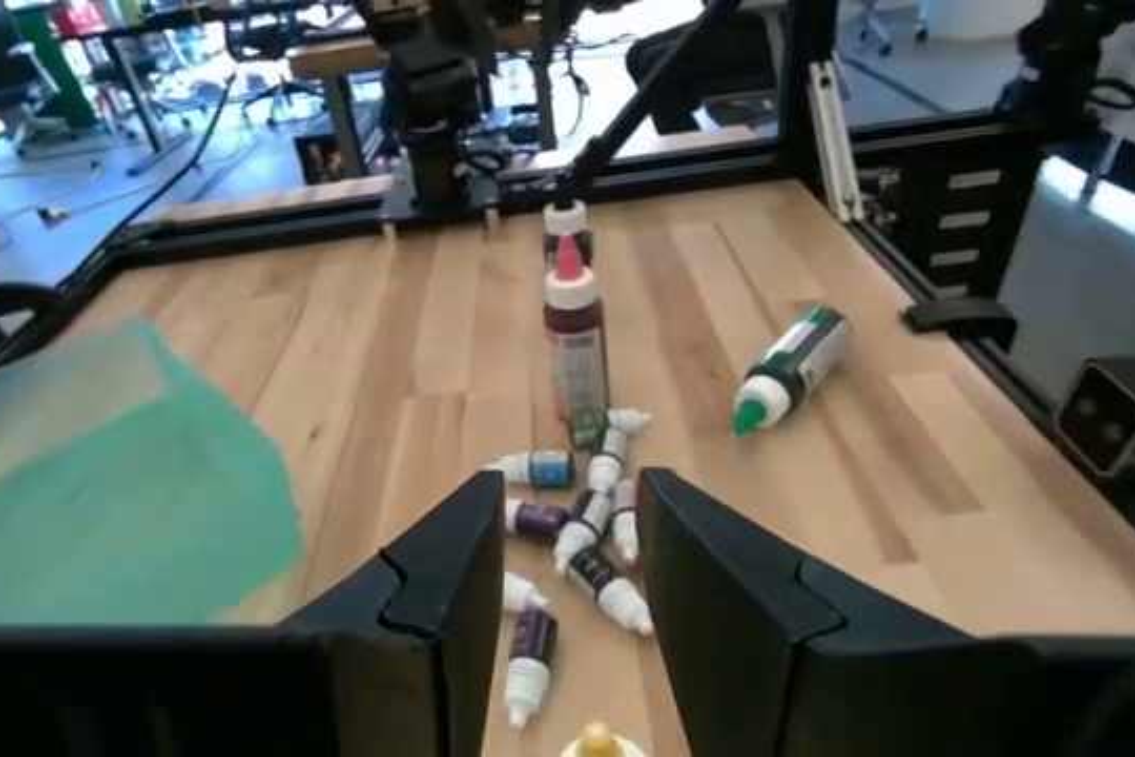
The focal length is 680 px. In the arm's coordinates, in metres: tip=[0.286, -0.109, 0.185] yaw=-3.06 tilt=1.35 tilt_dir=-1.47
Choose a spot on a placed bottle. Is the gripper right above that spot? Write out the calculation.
Placed bottle: pixel (806, 354)
Where the gripper would land: below the image
Error right in the image ≈ 0.146 m
Error up in the image ≈ 0.260 m
Image right, in the arm's axes = (cos(yaw), sin(yaw)) = (cos(-3.06), sin(-3.06)) = (-0.997, -0.082)
Image up, in the arm's axes = (-sin(yaw), cos(yaw)) = (0.082, -0.997)
Move = error right · image right + error up · image up = 0.146 · (-0.997, -0.082) + 0.260 · (0.082, -0.997) = (-0.124, -0.271) m
New position = tip + move = (0.286, -0.109) + (-0.124, -0.271) = (0.162, -0.380) m
Length of the move = √((-0.124)² + (-0.271)²) = 0.298 m
Lined up (within 0.02 m)? 0.298 ≥ 0.02, so no
